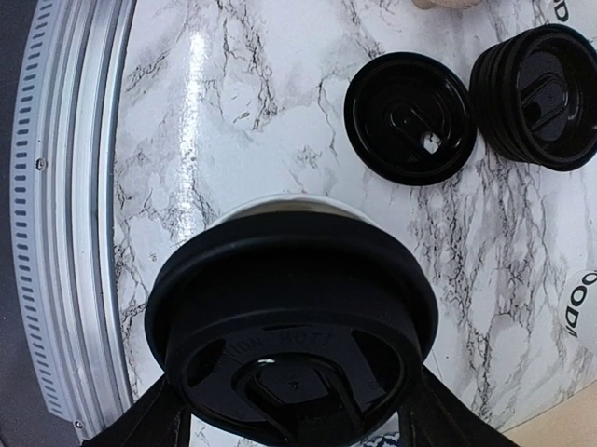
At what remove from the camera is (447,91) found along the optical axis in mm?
186

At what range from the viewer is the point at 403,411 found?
8.8 centimetres

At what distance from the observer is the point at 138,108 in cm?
21.2

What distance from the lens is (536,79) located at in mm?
145

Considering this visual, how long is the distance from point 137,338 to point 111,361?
47 millimetres

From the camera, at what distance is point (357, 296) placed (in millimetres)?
64

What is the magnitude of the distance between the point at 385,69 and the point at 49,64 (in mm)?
285

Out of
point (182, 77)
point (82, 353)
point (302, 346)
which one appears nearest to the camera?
point (302, 346)

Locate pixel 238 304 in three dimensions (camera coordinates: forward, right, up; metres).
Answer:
(0.060, -0.010, -0.016)

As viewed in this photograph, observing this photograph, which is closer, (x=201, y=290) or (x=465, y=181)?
(x=201, y=290)

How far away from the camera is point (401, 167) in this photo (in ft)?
0.634

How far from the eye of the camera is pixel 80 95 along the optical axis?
8.43 inches

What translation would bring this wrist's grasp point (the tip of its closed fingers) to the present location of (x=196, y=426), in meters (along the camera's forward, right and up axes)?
(0.149, -0.087, -0.135)

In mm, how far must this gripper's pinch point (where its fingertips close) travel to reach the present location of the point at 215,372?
33

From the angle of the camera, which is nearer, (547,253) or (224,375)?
(224,375)

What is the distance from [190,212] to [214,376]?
0.534ft

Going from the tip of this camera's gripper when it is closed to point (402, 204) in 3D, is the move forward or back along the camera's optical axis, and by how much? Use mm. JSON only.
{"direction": "forward", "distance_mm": 122}

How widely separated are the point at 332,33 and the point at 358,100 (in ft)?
0.203

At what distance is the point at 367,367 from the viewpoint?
7.3 cm

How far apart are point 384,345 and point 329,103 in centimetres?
17.8

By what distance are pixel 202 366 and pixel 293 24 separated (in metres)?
0.222

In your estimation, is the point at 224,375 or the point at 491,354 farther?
the point at 491,354

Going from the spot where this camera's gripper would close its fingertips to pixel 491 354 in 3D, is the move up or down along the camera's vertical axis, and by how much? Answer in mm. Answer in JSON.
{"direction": "down", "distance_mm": 65}

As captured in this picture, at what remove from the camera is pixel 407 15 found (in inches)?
7.81

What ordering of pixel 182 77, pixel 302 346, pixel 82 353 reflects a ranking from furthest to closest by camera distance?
pixel 82 353, pixel 182 77, pixel 302 346

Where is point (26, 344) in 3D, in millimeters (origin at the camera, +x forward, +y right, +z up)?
(245, -282, -131)

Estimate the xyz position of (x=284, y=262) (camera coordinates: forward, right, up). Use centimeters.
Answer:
(6.6, -0.1, -0.8)
